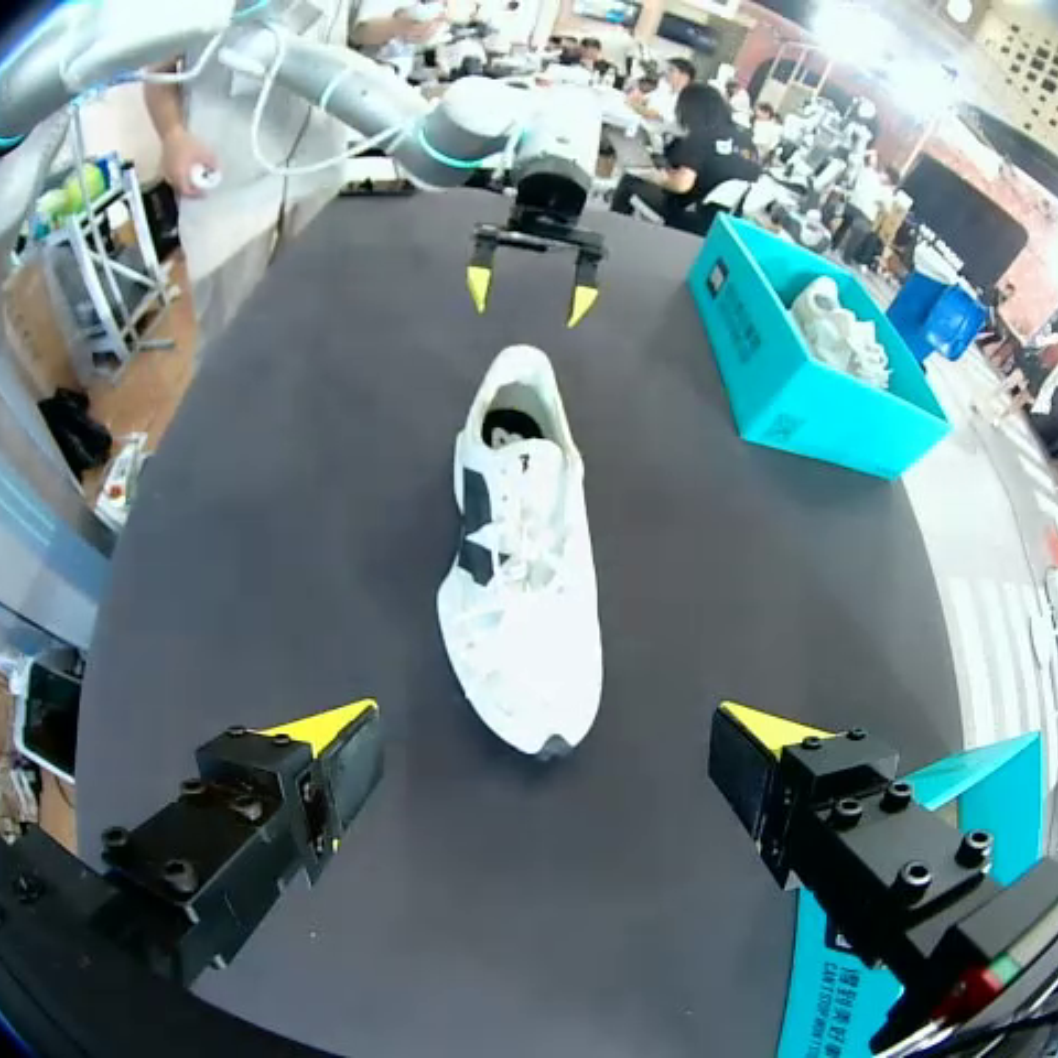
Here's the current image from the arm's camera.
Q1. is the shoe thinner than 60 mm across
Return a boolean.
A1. false

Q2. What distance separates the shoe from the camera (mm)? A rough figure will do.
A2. 291

